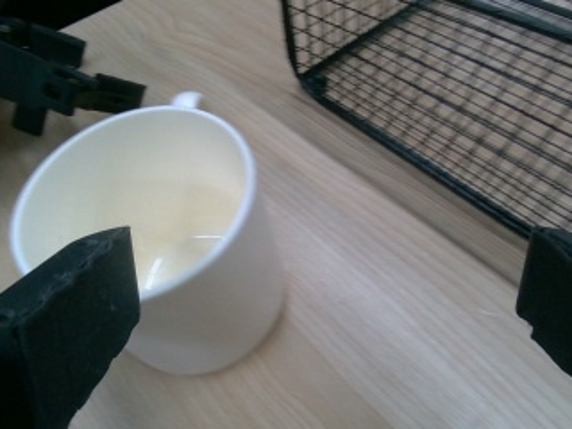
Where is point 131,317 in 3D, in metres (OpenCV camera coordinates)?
(-0.032, 0.022, 0.082)

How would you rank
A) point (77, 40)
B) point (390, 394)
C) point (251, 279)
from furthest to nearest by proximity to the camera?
point (77, 40)
point (390, 394)
point (251, 279)

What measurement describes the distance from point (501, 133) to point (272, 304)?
184mm

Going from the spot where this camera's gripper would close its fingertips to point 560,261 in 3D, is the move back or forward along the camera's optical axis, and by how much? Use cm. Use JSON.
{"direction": "back", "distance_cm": 4.0}

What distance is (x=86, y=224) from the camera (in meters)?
0.161

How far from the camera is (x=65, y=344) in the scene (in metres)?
0.063

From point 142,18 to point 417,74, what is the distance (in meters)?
0.261

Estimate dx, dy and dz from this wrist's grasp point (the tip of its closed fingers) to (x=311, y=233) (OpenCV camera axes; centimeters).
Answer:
(0.3, 0.4, 10.5)

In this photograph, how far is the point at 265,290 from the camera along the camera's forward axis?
16.2 centimetres

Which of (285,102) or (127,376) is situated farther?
(285,102)

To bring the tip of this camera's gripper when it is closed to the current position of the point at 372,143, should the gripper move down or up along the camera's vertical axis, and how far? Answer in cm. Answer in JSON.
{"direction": "up", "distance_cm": 5.2}

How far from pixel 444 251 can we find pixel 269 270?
99 mm

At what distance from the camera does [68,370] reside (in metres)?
0.064

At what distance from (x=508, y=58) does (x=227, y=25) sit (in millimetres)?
232

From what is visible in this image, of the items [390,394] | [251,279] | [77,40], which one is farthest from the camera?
[77,40]

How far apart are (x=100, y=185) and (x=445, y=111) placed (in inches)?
8.58

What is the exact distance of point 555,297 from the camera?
0.074m

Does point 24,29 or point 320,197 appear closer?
point 320,197

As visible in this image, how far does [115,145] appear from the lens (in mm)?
158

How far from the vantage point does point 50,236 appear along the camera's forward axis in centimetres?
14.1

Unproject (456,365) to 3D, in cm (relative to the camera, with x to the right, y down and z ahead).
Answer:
(7.6, 6.7, 17.1)

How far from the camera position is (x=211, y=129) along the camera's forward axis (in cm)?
15.2

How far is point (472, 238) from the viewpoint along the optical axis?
0.205 m

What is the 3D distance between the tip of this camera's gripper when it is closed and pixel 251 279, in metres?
0.044

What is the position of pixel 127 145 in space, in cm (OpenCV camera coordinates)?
(-6.5, -2.8, 16.1)

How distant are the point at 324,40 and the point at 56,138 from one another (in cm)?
22.1

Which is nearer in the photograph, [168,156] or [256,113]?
[168,156]
